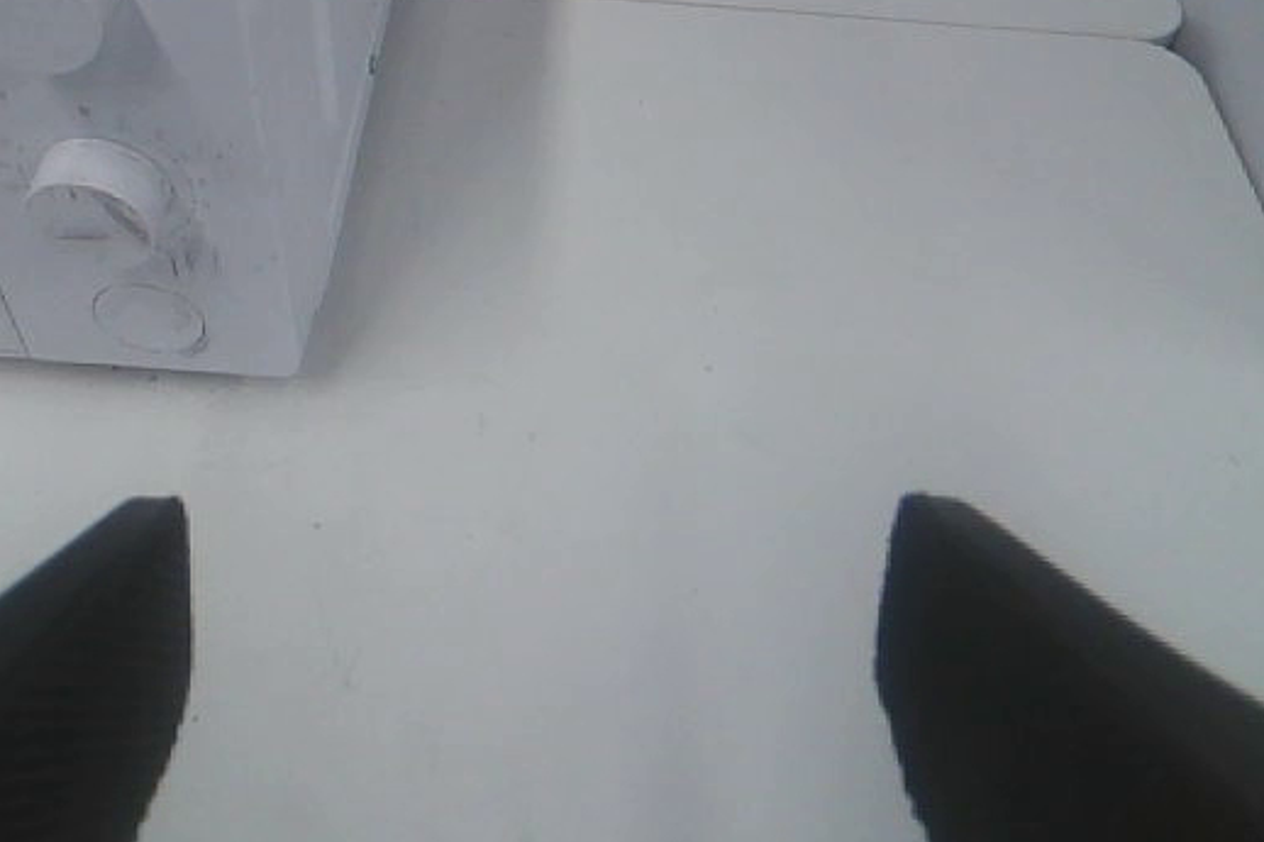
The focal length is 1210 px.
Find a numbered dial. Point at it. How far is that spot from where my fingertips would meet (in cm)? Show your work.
Where the fingertips would meet: at (542, 585), depth ≈ 12.0 cm
Numbered dial: at (98, 194), depth ≈ 33.1 cm
Forward = object depth - fingertip depth = 33.1 - 12.0 = 21.1 cm
Right of the fingertips ≈ -11.9 cm
Down from the fingertips ≈ -5.1 cm
Total distance = sqrt(forward^2 + right^2 + down^2) = sqrt(21.1^2 + (-11.9)^2 + (-5.1)^2) = 24.8 cm
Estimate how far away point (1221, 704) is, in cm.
8.2
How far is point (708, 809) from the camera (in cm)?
35.6
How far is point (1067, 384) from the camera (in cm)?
46.6
